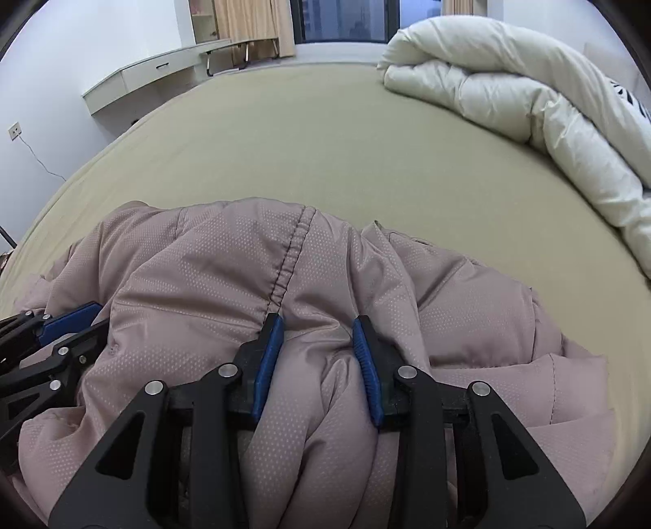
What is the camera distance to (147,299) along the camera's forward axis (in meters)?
0.117

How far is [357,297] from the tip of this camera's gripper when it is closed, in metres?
0.027

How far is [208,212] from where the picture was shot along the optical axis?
0.503 ft

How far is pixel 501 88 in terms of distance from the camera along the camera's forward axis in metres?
0.269

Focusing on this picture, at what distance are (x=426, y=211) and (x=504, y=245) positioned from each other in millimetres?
92

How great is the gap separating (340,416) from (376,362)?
2.4 centimetres

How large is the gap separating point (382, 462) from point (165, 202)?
0.328 m

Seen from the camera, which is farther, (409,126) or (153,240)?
(409,126)

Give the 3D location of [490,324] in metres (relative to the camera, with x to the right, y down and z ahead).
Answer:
(0.109, 0.037, 0.133)

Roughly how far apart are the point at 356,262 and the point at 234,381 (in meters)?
0.093

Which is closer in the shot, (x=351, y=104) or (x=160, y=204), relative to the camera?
(x=160, y=204)

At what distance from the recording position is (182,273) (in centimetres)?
12.4

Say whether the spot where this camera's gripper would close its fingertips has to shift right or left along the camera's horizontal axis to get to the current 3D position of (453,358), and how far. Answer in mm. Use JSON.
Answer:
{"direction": "right", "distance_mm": 76}

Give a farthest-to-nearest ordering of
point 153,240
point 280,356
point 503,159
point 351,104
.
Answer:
point 351,104
point 503,159
point 153,240
point 280,356

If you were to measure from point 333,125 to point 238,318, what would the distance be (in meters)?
0.377

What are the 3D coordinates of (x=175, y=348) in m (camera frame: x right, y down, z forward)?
(-0.071, 0.039, 0.102)

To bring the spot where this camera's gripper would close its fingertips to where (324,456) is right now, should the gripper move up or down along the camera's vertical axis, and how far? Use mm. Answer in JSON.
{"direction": "down", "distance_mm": 30}

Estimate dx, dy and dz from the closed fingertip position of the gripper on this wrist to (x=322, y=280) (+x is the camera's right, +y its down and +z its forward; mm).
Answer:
(-1, -30, 4)

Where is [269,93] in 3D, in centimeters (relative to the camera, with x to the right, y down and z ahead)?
(-14.4, -47.2, 55.3)

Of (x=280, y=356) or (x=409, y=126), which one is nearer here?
(x=280, y=356)

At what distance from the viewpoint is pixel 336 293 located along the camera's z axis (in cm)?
13.1

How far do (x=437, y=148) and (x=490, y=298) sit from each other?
0.943ft

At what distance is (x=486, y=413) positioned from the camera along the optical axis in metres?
0.053

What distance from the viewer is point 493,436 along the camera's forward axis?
45mm

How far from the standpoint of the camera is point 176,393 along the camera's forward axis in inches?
2.63

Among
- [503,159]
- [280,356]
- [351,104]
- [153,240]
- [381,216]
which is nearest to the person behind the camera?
[280,356]

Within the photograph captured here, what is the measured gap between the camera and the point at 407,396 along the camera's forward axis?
7.1 centimetres
